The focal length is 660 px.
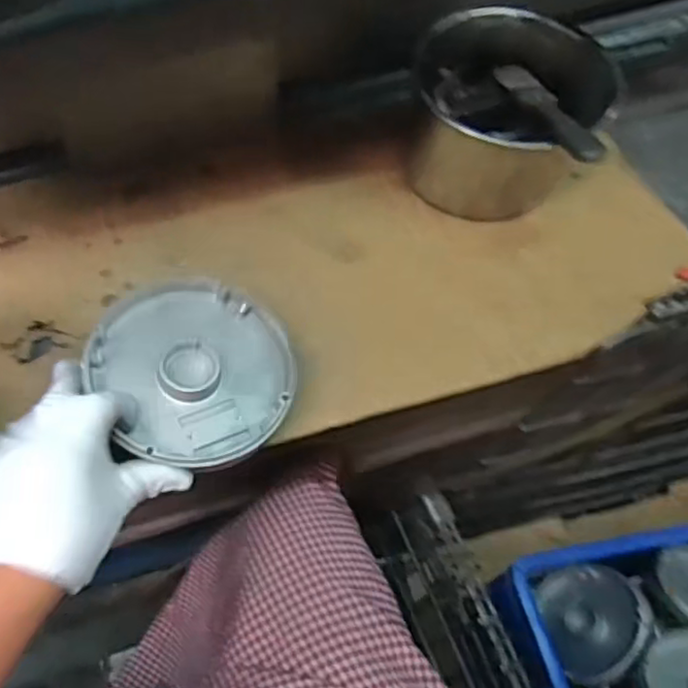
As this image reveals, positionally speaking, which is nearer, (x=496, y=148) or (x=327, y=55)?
(x=496, y=148)

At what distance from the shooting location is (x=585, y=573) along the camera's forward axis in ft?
2.85

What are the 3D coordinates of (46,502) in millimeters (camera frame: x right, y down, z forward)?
(-164, 86, 331)

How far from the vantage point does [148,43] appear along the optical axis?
54.5 cm

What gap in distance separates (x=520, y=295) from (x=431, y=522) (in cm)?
34.9

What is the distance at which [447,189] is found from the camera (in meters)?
0.58

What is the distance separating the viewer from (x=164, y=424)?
421 mm

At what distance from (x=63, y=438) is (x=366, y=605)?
11.20 inches

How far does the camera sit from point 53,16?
40.6cm

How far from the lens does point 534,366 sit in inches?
20.03

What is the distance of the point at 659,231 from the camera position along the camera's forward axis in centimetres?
58.8

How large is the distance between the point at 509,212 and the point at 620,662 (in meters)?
0.54

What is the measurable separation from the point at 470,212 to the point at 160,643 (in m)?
0.52

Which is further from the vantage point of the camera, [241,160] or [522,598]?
[522,598]

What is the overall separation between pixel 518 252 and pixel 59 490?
0.41m

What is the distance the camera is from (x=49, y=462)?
0.34m

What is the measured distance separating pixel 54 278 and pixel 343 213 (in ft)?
0.80

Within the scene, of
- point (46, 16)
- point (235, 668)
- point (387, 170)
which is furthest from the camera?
point (387, 170)

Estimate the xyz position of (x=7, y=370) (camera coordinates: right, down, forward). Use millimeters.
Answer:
(-248, 18, 444)

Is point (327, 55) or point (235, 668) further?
point (327, 55)

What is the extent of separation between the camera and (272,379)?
45.4 centimetres

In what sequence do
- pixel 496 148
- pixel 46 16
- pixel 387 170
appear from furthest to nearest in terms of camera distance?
pixel 387 170 → pixel 496 148 → pixel 46 16

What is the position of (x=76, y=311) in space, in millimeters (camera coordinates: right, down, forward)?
(-209, -27, 484)
